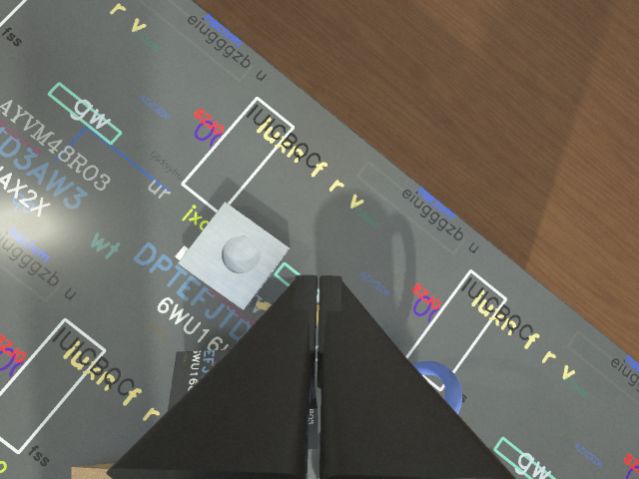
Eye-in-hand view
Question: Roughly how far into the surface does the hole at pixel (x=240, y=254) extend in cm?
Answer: Approximately 0.7 cm.

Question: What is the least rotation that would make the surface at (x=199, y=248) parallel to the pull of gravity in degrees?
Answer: Approximately 90°.

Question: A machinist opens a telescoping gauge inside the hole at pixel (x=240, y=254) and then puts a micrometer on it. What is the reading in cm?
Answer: Approximately 3.2 cm.

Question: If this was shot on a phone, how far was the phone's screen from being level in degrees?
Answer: Approximately 5°.

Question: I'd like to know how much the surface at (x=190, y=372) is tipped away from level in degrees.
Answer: Approximately 23°.

